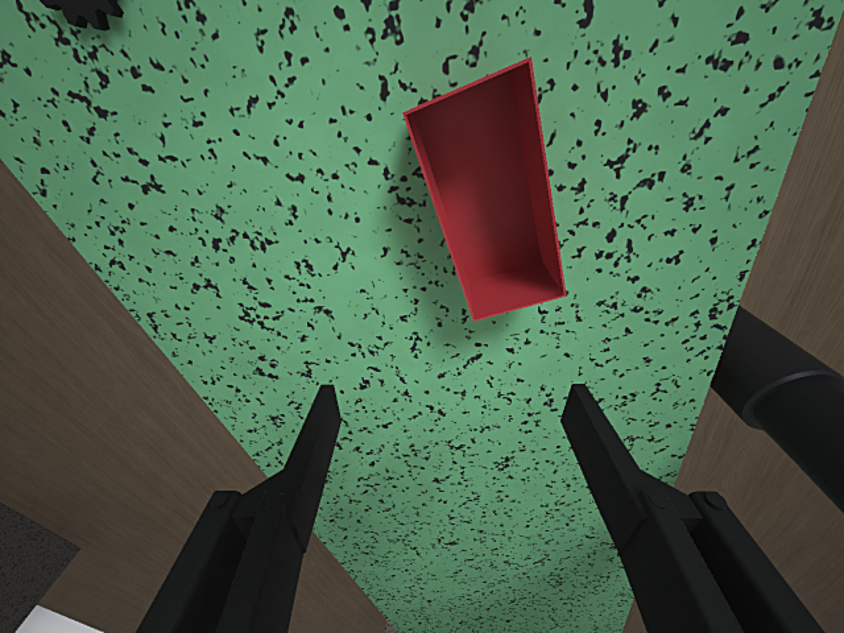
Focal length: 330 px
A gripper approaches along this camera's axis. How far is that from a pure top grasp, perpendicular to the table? 34°
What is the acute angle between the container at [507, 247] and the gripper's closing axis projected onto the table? 71°
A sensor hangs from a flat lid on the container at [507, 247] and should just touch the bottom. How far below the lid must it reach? 58 millimeters
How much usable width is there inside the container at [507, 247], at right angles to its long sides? 64 millimeters
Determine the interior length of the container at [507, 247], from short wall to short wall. 138 millimeters
